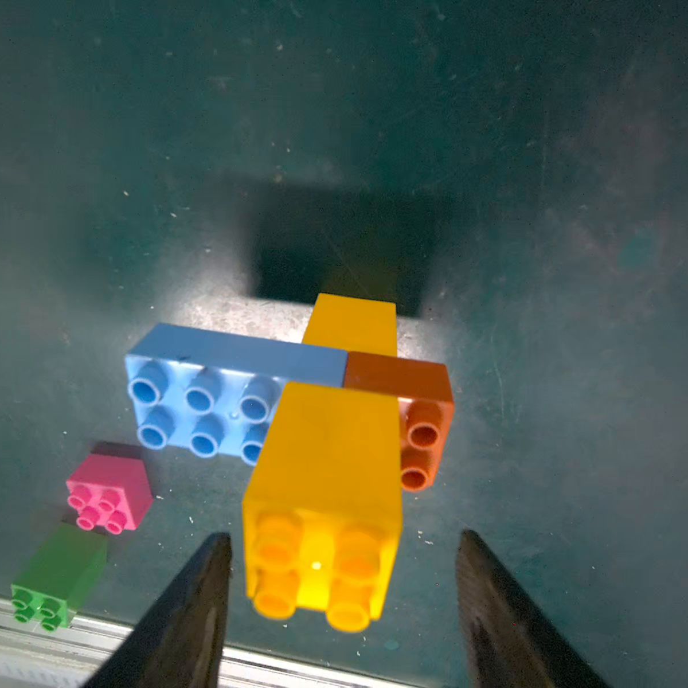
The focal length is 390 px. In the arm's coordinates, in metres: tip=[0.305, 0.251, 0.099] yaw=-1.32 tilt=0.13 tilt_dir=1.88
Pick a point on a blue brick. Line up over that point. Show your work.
Blue brick: pixel (206, 380)
Where the gripper would land: (331, 559)
Error right in the image ~ -0.039 m
Error up in the image ~ 0.030 m
Image right, in the arm's axes = (cos(yaw), sin(yaw)) = (cos(-1.32), sin(-1.32)) = (0.248, -0.969)
Image up, in the arm's axes = (-sin(yaw), cos(yaw)) = (0.969, 0.248)
Move = error right * image right + error up * image up = -0.039 * (0.248, -0.969) + 0.030 * (0.969, 0.248) = (0.019, 0.045) m
Target = tip + move = (0.305, 0.251) + (0.019, 0.045) = (0.324, 0.296) m
Length of the move = sqrt(0.019**2 + 0.045**2) = 0.049 m
Lined up already (within 0.02 m)? 0.049 >= 0.02, so no
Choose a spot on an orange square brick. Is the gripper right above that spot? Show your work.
Orange square brick: pixel (413, 380)
Where the gripper would land: (331, 559)
Error right in the image ~ 0.019 m
Error up in the image ~ 0.029 m
Image right, in the arm's axes = (cos(yaw), sin(yaw)) = (cos(-1.32), sin(-1.32)) = (0.248, -0.969)
Image up, in the arm's axes = (-sin(yaw), cos(yaw)) = (0.969, 0.248)
Move = error right * image right + error up * image up = 0.019 * (0.248, -0.969) + 0.029 * (0.969, 0.248) = (0.033, -0.011) m
Target = tip + move = (0.305, 0.251) + (0.033, -0.011) = (0.338, 0.240) m
Length of the move = sqrt(0.033**2 + (-0.011)**2) = 0.035 m
Lined up (within 0.02 m)? 0.035 >= 0.02, so no
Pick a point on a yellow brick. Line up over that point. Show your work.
Yellow brick: pixel (321, 500)
Where the gripper would land: (331, 559)
Error right in the image ~ -0.002 m
Error up in the image ~ 0.026 m
Image right, in the arm's axes = (cos(yaw), sin(yaw)) = (cos(-1.32), sin(-1.32)) = (0.248, -0.969)
Image up, in the arm's axes = (-sin(yaw), cos(yaw)) = (0.969, 0.248)
Move = error right * image right + error up * image up = -0.002 * (0.248, -0.969) + 0.026 * (0.969, 0.248) = (0.025, 0.008) m
Target = tip + move = (0.305, 0.251) + (0.025, 0.008) = (0.330, 0.259) m
Length of the move = sqrt(0.025**2 + 0.008**2) = 0.026 m
Lined up already (within 0.02 m)? 0.026 >= 0.02, so no
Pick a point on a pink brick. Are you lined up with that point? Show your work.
Pink brick: pixel (107, 485)
Where the gripper would land: (331, 559)
Error right in the image ~ -0.128 m
Error up in the image ~ -0.067 m (as if seen from straight overhead; perspective puts the point's pixel above the landing spot)
Image right, in the arm's axes = (cos(yaw), sin(yaw)) = (cos(-1.32), sin(-1.32)) = (0.248, -0.969)
Image up, in the arm's axes = (-sin(yaw), cos(yaw)) = (0.969, 0.248)
Move = error right * image right + error up * image up = -0.128 * (0.248, -0.969) + (-0.067) * (0.969, 0.248) = (-0.097, 0.107) m
Target = tip + move = (0.305, 0.251) + (-0.097, 0.107) = (0.208, 0.358) m
Length of the move = sqrt((-0.097)**2 + 0.107**2) = 0.144 m
Lined up (within 0.02 m)? 0.144 >= 0.02, so no
